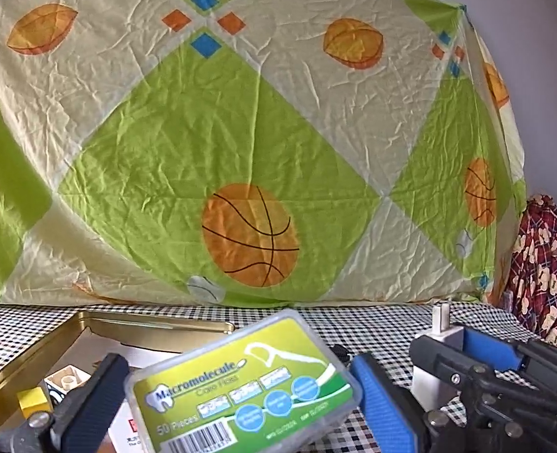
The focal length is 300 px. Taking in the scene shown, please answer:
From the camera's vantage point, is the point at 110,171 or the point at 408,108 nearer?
the point at 110,171

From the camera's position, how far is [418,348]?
0.146m

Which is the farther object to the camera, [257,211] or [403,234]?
[403,234]

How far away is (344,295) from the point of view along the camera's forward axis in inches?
20.57

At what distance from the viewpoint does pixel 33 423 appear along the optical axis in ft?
0.159

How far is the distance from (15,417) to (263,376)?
0.240m

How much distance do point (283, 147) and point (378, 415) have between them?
0.421m

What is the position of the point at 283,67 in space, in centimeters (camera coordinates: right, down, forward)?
(1.5, -26.3, 44.9)

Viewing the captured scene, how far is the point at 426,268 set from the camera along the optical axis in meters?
0.563

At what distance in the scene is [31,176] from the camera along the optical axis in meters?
0.359

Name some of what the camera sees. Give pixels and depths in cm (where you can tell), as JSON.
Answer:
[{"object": "yellow block", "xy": [31, 401], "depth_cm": 14.2}, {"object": "open gold tin", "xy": [1, 391], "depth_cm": 13.8}, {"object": "basketball-print sheet", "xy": [208, 135], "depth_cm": 42.3}, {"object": "clear floss-pick box", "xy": [247, 396]}]

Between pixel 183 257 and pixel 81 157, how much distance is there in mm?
222

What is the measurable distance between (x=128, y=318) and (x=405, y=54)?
0.689 meters

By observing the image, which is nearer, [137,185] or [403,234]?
[137,185]

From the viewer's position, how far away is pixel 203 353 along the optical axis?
0.100 metres

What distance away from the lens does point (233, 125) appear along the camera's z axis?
1.422 ft

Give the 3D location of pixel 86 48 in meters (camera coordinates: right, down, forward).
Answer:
(-0.286, -0.304, 0.350)

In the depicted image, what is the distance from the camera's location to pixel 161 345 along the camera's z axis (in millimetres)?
313
